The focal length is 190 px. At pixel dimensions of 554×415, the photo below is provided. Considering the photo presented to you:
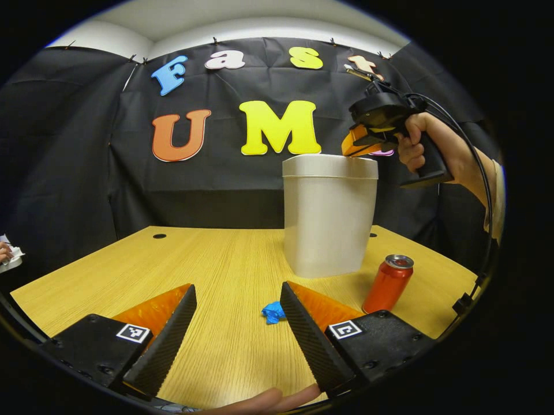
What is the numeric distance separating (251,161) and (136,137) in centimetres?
59.0

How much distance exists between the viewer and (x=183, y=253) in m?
0.44

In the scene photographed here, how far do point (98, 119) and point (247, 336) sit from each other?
111.1cm

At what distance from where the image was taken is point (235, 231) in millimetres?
696

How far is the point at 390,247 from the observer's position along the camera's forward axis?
1.676ft

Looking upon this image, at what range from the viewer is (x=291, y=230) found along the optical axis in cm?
41.3

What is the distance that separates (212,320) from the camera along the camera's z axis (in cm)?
20.8

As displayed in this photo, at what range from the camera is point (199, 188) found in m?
0.71

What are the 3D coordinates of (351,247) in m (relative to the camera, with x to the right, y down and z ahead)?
(0.161, 0.093, 0.362)

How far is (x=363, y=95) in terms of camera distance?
69.9cm

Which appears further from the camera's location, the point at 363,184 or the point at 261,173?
the point at 261,173

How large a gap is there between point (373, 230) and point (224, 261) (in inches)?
24.97

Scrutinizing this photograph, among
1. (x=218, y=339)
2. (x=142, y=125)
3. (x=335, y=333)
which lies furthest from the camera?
(x=142, y=125)

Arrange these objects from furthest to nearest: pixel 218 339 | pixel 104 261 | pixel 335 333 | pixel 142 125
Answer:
1. pixel 142 125
2. pixel 104 261
3. pixel 218 339
4. pixel 335 333

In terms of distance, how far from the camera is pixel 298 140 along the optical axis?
72.9 cm

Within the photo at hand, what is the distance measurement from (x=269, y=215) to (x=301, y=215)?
1.350 ft

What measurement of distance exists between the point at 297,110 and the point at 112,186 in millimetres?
970

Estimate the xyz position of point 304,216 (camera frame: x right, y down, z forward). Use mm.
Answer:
(53, 19, 346)

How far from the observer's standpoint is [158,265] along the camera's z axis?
348 mm

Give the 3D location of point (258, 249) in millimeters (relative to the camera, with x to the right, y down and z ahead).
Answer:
(-51, 136, 516)

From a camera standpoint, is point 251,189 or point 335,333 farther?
point 251,189

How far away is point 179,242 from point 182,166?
15.35 inches

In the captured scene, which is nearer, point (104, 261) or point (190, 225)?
point (104, 261)
